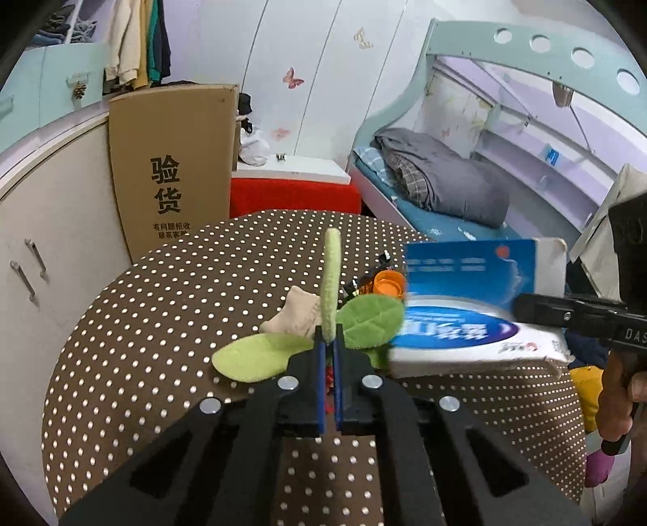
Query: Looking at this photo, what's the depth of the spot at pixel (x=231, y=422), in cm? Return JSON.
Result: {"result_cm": 6.3}
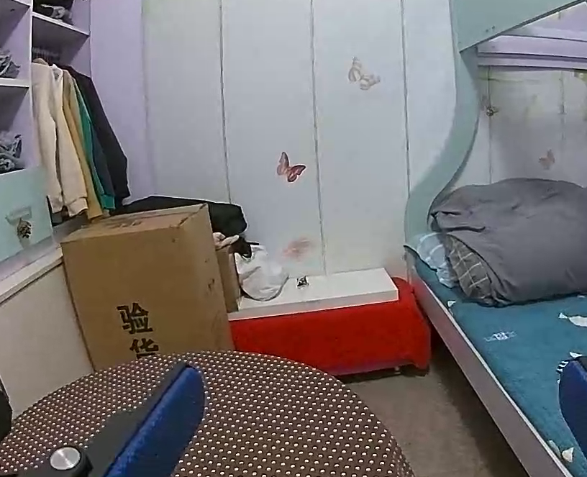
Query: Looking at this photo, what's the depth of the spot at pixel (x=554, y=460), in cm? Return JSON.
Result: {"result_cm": 67.5}
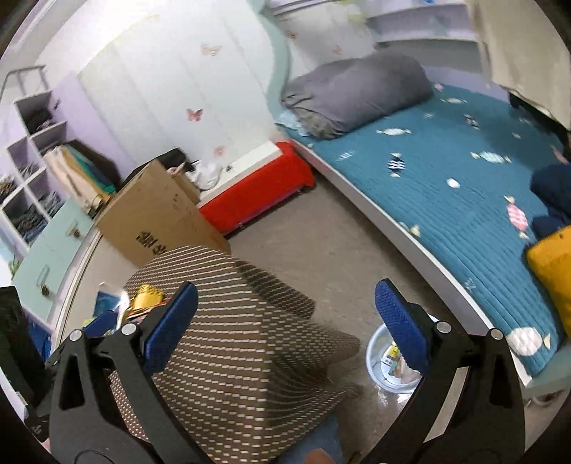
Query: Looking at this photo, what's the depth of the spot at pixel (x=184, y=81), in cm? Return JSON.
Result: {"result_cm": 121.4}
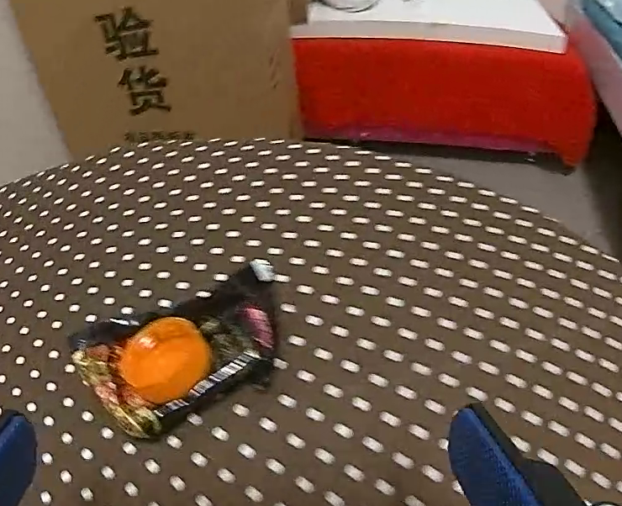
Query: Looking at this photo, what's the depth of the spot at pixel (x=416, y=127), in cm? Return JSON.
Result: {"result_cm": 129.5}
